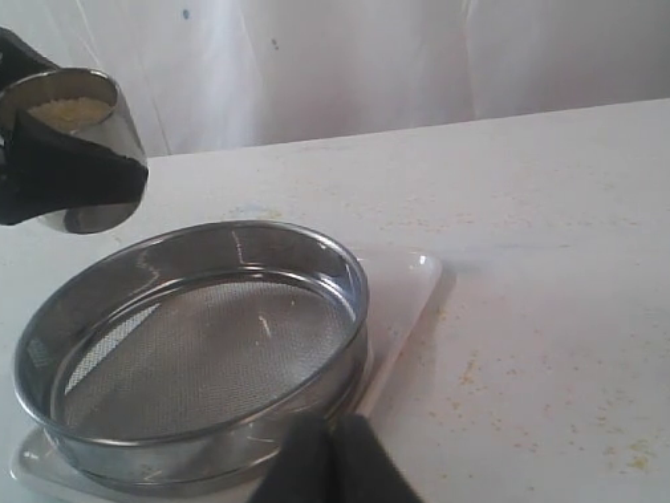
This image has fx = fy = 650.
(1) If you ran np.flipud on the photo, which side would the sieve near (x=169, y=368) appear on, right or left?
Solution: left
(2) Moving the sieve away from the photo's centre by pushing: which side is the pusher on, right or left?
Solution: right
